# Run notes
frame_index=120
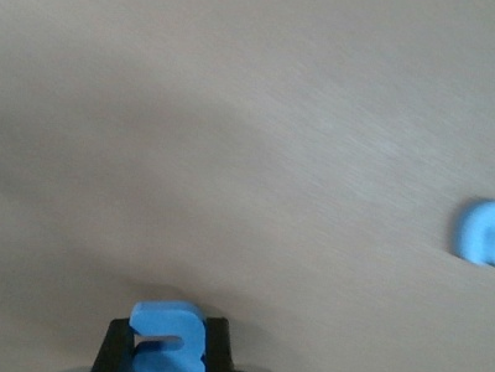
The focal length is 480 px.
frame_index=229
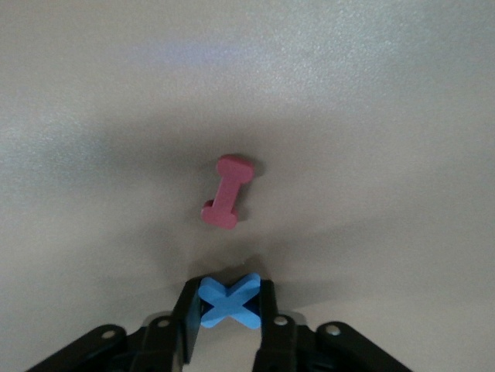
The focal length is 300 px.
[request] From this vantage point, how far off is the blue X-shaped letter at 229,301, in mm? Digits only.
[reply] 145
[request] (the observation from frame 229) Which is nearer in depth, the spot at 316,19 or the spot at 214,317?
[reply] spot at 316,19
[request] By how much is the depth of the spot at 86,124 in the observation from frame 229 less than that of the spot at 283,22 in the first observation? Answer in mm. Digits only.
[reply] 31
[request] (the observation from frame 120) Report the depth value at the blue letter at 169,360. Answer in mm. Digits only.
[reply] 158
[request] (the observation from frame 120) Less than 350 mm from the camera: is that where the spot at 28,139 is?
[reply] yes
